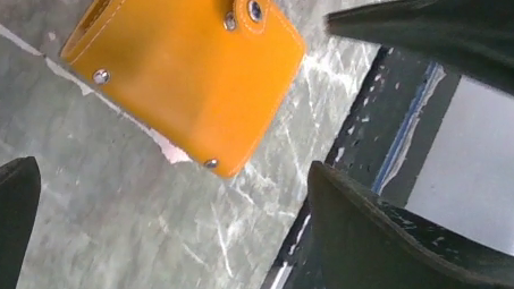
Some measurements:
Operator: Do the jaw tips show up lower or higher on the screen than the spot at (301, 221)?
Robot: The jaw tips are higher in the image.
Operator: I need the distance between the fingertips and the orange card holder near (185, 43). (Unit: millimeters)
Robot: The fingertips are 66 millimeters from the orange card holder.
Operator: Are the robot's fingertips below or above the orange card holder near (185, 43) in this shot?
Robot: The robot's fingertips appear below the orange card holder near (185, 43) in the shot.
